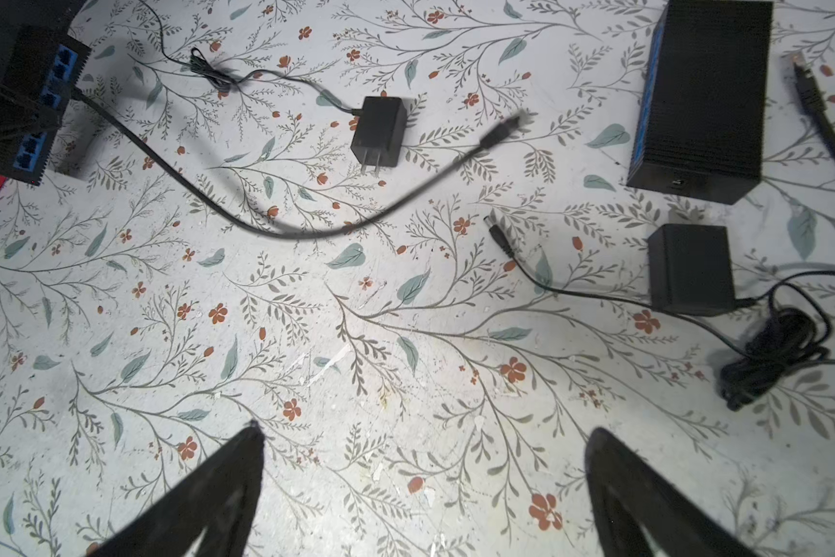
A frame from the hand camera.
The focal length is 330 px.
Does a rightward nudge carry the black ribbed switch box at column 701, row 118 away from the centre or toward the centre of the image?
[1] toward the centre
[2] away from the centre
2
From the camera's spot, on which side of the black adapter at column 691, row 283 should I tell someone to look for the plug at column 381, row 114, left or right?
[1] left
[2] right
1
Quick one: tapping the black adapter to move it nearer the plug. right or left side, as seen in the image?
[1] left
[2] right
2
